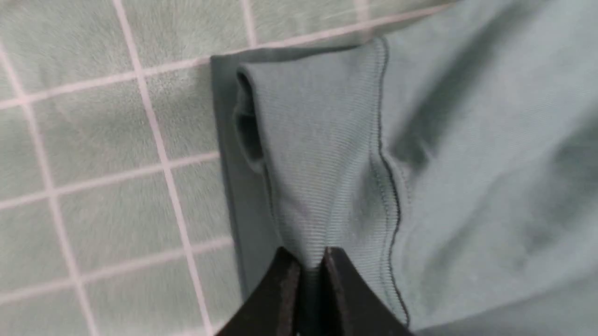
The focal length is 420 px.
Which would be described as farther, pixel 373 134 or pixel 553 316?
pixel 553 316

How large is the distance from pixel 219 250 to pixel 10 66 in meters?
0.11

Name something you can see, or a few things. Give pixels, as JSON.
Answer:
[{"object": "ribbed sleeve cuff", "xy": [323, 163]}]

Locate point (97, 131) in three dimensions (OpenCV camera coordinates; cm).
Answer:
(-8.2, -1.7, 17.1)

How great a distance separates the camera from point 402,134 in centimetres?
17.0

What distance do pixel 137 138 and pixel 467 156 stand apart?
0.447 ft

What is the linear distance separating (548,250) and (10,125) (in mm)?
241

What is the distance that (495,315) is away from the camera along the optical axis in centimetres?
19.9

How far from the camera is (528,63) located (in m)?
0.18

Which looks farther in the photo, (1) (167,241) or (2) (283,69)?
(1) (167,241)

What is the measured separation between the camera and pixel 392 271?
17.3 centimetres

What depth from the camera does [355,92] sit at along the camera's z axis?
0.521 ft

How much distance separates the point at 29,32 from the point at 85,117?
0.124ft

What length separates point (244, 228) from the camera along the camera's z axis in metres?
0.18

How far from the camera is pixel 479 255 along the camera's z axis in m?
0.19

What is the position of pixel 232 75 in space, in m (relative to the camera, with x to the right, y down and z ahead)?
(-0.028, -0.040, 0.173)

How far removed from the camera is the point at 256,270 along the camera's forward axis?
18.2 centimetres

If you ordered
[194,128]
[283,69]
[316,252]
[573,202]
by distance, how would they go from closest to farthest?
[316,252] < [283,69] < [194,128] < [573,202]
